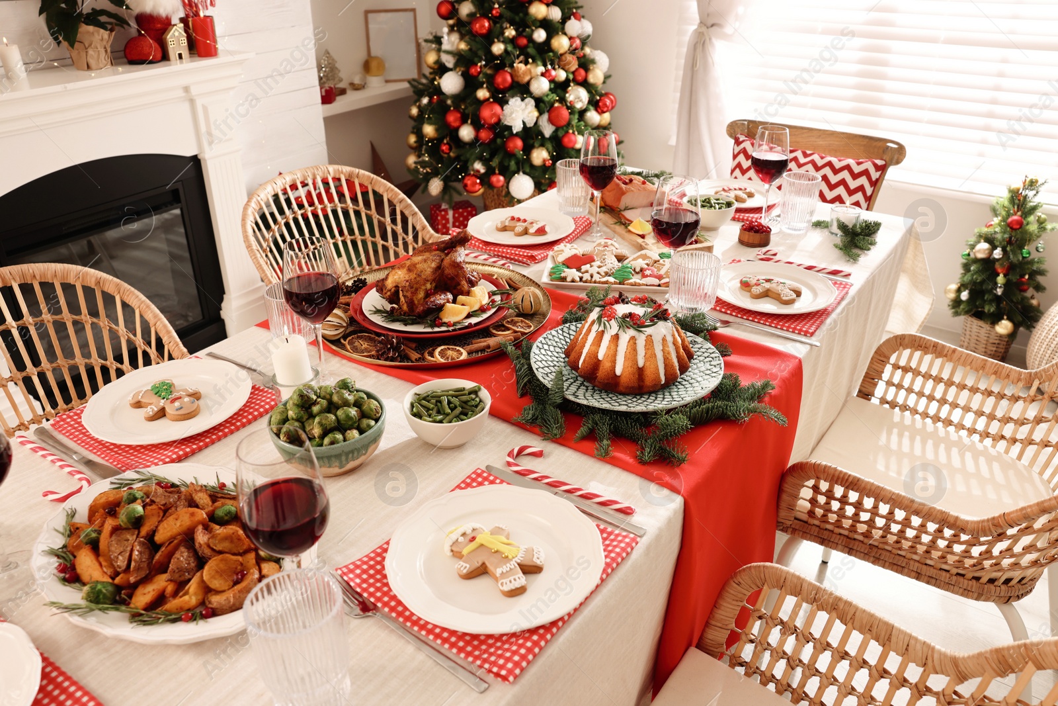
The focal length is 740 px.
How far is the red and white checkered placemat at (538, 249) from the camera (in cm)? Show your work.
Opposite edges: (468, 247), (591, 222)
True span ≈ 30.4 cm
Span in pixels = √((591 - 468)² + (247 - 222)²) = 126 px
Distance = focal length · true span / span in pixels = 740 · 30.4 / 126 = 178.5 cm
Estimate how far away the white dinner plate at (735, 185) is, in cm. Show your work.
Opposite edges: (699, 189), (764, 196)
True span ≈ 19.7 cm
Span in pixels = √((764 - 699)² + (196 - 189)²) = 65 px
Distance = focal length · true span / span in pixels = 740 · 19.7 / 65 = 224.3 cm
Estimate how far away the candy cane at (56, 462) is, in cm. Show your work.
Opposite edges: (14, 436), (89, 486)
True span ≈ 12.5 cm
Span in pixels = √((89 - 14)² + (486 - 436)²) = 90 px
Distance = focal length · true span / span in pixels = 740 · 12.5 / 90 = 102.8 cm
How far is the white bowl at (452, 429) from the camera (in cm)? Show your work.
Opposite edges: (402, 406), (490, 406)
True span ≈ 12.8 cm
Span in pixels = 490 - 402 = 88 px
Distance = focal length · true span / span in pixels = 740 · 12.8 / 88 = 107.6 cm
